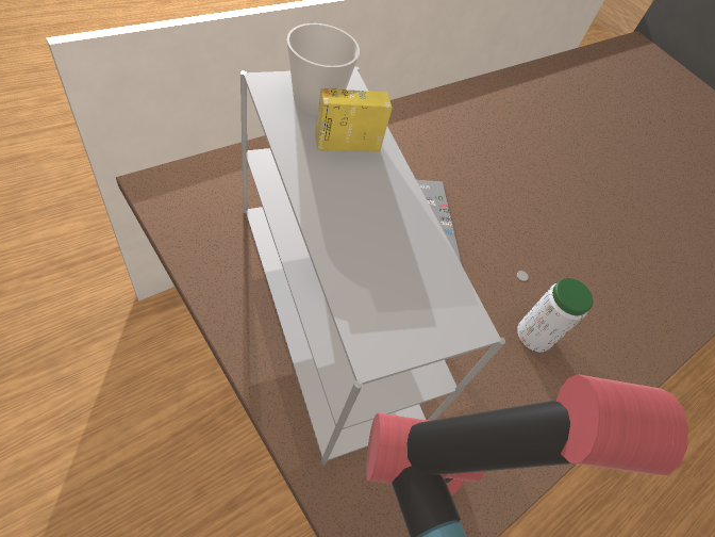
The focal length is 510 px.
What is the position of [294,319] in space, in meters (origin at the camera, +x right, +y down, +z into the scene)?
(-0.103, 0.083, 0.849)

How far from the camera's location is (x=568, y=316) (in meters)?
0.791

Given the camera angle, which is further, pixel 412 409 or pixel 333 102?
pixel 412 409

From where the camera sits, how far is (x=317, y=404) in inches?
30.51

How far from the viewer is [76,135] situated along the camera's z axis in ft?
6.300

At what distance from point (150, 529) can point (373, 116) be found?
1.158m

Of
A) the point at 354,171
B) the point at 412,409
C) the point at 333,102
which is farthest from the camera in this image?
the point at 412,409

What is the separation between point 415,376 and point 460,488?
18.9 cm

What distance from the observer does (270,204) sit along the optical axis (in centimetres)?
78.8

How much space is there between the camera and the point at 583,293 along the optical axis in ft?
2.622

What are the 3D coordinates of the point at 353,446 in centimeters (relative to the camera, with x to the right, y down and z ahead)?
(-0.5, 26.1, 74.8)

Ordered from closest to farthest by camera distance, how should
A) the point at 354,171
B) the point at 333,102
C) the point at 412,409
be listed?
the point at 333,102, the point at 354,171, the point at 412,409

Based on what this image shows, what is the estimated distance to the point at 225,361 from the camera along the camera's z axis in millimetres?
796

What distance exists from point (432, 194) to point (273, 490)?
879mm

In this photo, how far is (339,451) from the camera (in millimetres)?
741

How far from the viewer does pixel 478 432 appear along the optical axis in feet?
1.303

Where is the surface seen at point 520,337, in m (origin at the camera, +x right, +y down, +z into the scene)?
(0.294, 0.123, 0.897)

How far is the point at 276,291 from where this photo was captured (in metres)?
0.873

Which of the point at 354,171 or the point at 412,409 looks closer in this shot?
the point at 354,171

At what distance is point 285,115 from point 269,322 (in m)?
0.335

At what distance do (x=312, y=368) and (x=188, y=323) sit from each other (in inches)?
35.08

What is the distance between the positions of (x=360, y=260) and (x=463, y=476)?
0.317 metres
